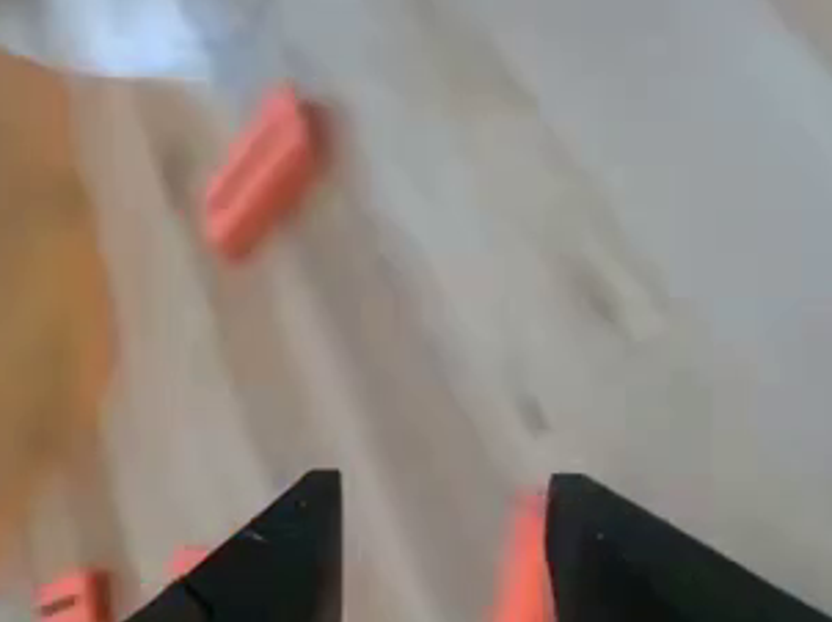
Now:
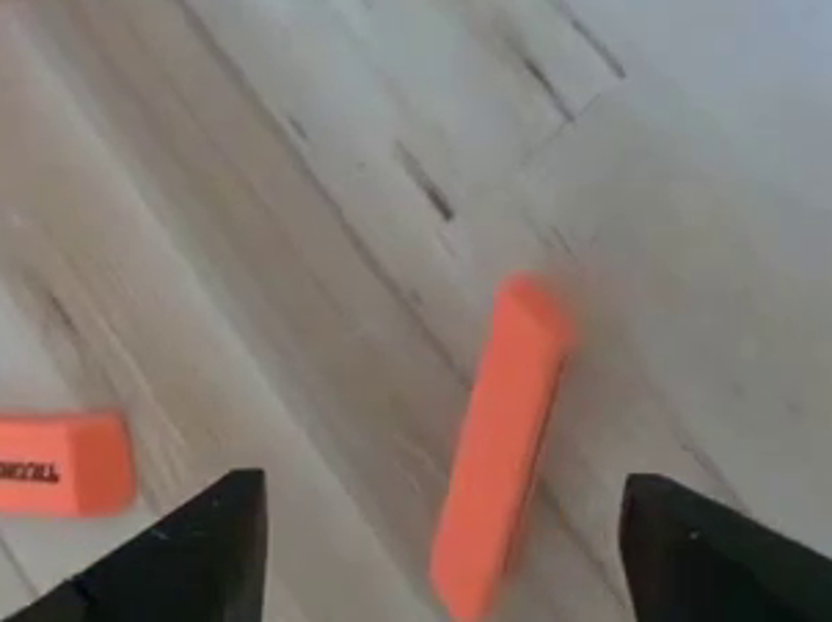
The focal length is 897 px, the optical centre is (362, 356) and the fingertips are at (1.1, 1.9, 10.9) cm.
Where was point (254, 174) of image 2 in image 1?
[411, 383]
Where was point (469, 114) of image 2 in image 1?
[552, 341]
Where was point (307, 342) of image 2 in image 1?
[434, 531]
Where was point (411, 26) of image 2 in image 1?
[518, 270]
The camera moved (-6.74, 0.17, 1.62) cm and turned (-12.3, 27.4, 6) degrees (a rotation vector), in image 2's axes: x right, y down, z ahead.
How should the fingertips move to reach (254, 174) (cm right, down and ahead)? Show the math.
Match in image 1: (411, 383)
Lens distortion: small
Without the rotation = (411, 383) rotated by (12.3, -27.4, -6) degrees = (-55, 197)
Parallax in x = -55 - 254 = -309 px
Pixels from centre = -55 - 362 = -417 px
Depth = (focal length * move right - pixels from centre * move ahead) / parallax = (897 * (-6.74) - (-417) * 1.62) / (-309) = (-6045.78 - (-675.54)) / (-309) = -5370.24 / (-309) = 17.4 cm
Right of the camera = (x - centre x) * depth / focal length = (254 - 362) * 17.4 / 897 = -2.1 cm
Down from the camera = (y - centre y) * depth / focal length = (174 - 356) * 17.4 / 897 = -3.5 cm
From the fingertips = (right, down, depth) - fingertips = (-2.1, -3.5, 17.4) - (1.1, 1.9, 10.9) = (-3.2, -5.4, 6.5) cm
Would the fingertips close on that exact spot? no
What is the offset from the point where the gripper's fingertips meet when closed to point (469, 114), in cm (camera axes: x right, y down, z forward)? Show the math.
Match in image 1: (552, 341)
Lens distortion: small
Without the rotation = (552, 341) rotated by (12.3, -27.4, -6) degrees = (99, 142)
Parallax in x = 99 - 469 = -370 px
Pixels from centre = 99 - 362 = -263 px
Depth = (focal length * move right - pixels from centre * move ahead) / parallax = (897 * (-6.74) - (-263) * 1.62) / (-370) = (-6045.78 - (-426.06)) / (-370) = -5619.72 / (-370) = 15.2 cm
Right of the camera = (x - centre x) * depth / focal length = (469 - 362) * 15.2 / 897 = 1.8 cm
Down from the camera = (y - centre y) * depth / focal length = (114 - 356) * 15.2 / 897 = -4.1 cm
From the fingertips = (right, down, depth) - fingertips = (1.8, -4.1, 15.2) - (1.1, 1.9, 10.9) = (0.7, -6.0, 4.3) cm
Would the fingertips close on that exact spot? no
